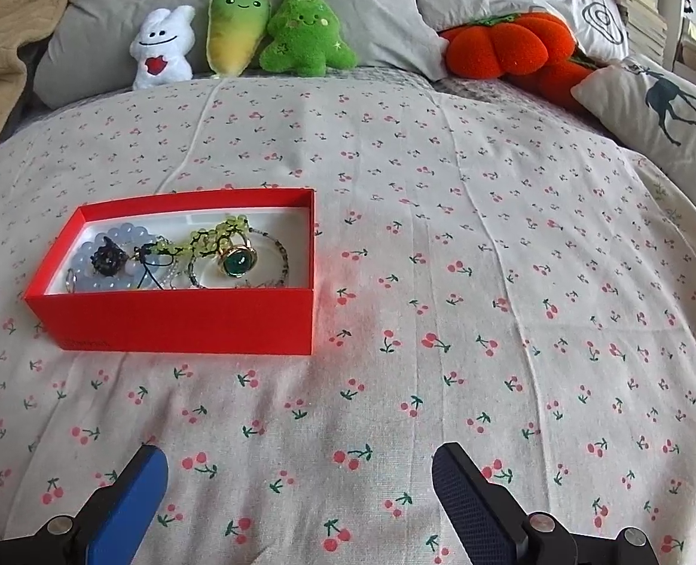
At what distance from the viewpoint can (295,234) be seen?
22.9 centimetres

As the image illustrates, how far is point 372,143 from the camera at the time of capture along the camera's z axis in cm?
39.0

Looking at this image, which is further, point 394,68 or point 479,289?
point 394,68

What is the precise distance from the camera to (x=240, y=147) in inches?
14.61

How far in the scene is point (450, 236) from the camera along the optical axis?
0.29m

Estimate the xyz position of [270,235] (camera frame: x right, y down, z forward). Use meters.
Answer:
(-0.048, -0.031, 0.230)

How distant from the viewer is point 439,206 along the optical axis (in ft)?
1.08

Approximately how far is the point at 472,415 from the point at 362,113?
0.36m

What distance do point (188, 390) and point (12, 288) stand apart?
0.691ft

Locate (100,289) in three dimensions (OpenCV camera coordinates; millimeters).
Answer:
(-148, -2, 187)

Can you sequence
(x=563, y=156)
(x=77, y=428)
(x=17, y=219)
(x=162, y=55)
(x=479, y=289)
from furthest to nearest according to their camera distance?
(x=162, y=55) > (x=563, y=156) > (x=17, y=219) > (x=479, y=289) > (x=77, y=428)

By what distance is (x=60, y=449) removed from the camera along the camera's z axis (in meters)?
0.15

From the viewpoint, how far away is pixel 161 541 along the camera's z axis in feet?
0.40

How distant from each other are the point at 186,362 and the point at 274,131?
285 millimetres

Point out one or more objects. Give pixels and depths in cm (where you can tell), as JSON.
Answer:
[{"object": "orange plush", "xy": [507, 45]}, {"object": "red open box", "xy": [179, 320], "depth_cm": 18.3}, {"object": "pale blue bead bracelet", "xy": [89, 274]}, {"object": "deer-print pillow", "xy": [669, 106]}, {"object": "green stone", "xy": [238, 260], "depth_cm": 20.0}]

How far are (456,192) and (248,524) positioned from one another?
0.34 m

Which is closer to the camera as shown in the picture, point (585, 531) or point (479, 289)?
point (585, 531)

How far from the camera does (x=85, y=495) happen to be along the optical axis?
13.2 centimetres
